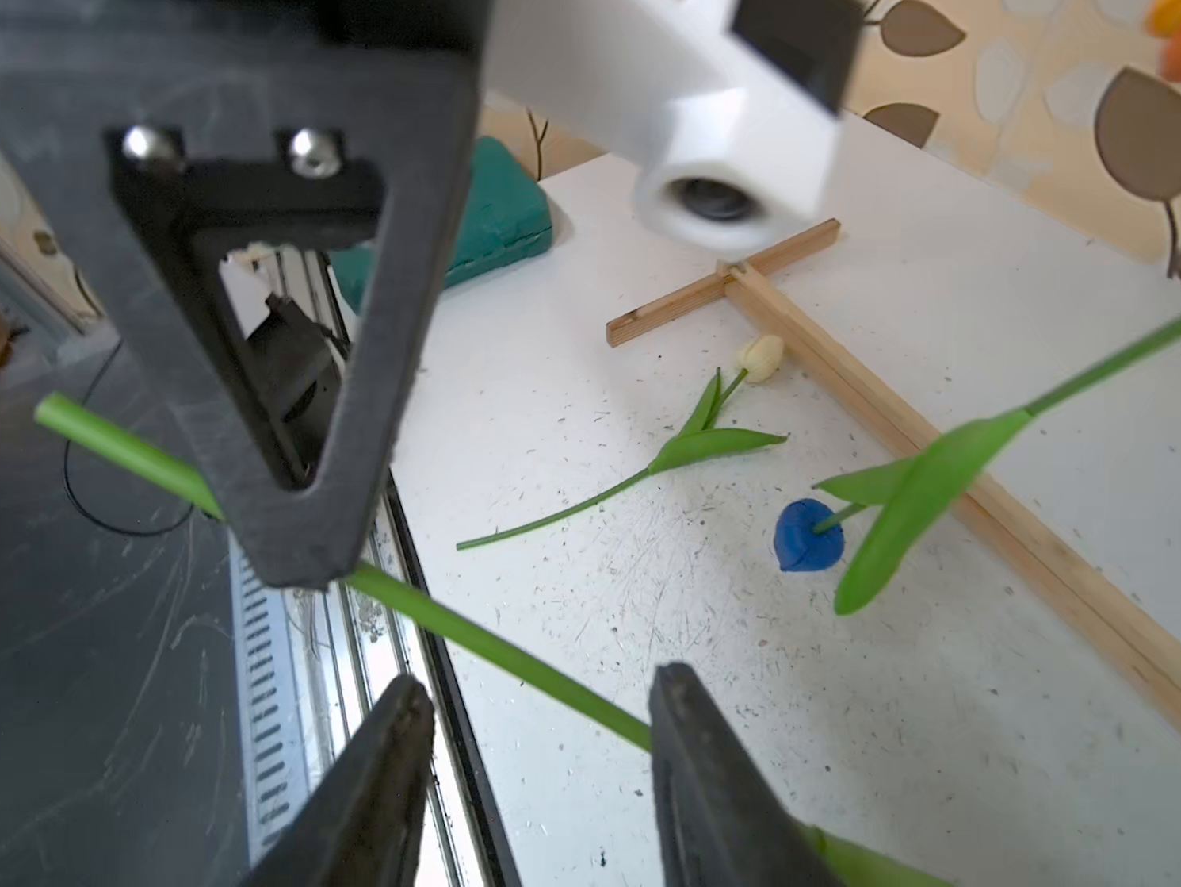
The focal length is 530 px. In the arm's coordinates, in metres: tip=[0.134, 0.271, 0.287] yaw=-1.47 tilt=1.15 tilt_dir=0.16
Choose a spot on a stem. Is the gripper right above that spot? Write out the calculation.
Stem: at (640, 475)
Where the gripper would land: (593, 817)
Error right in the image ≈ 0.051 m
Error up in the image ≈ 0.207 m
Image right, in the arm's axes = (cos(yaw), sin(yaw)) = (cos(-1.47), sin(-1.47)) = (0.101, -0.995)
Image up, in the arm's axes = (-sin(yaw), cos(yaw)) = (0.995, 0.101)
Move = error right · image right + error up · image up = 0.051 · (0.101, -0.995) + 0.207 · (0.995, 0.101) = (0.211, -0.030) m
Target = tip + move = (0.134, 0.271) + (0.211, -0.030) = (0.345, 0.241) m
Distance to move = √(0.211² + (-0.030)²) = 0.213 m
Lined up (within 0.02 m)? 0.213 ≥ 0.02, so no
